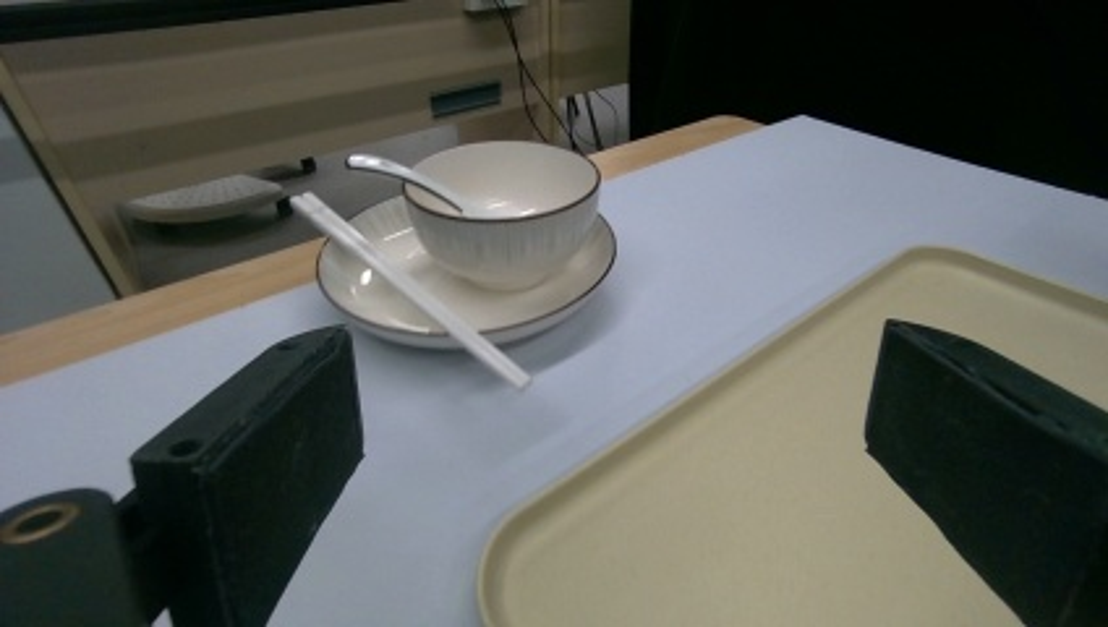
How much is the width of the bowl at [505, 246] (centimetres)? about 10.3 cm
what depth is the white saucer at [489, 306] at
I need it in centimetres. about 33.8 cm
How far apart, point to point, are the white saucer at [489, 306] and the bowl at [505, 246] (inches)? about 2.1 in
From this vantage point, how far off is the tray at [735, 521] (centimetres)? about 22.6 cm
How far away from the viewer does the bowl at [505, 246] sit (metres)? about 0.296 m
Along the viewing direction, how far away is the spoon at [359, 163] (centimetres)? about 30.9 cm
